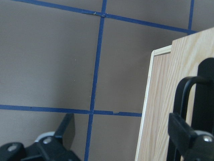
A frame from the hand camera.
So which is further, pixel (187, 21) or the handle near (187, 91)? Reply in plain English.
I think pixel (187, 21).
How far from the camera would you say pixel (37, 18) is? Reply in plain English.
I'd say 34.6 cm.
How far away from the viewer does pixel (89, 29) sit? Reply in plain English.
It's about 36.9 cm away.
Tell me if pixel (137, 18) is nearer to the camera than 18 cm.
no
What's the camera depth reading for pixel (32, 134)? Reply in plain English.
Its depth is about 35.7 cm.
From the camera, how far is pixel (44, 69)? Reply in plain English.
Looks like 35.4 cm.
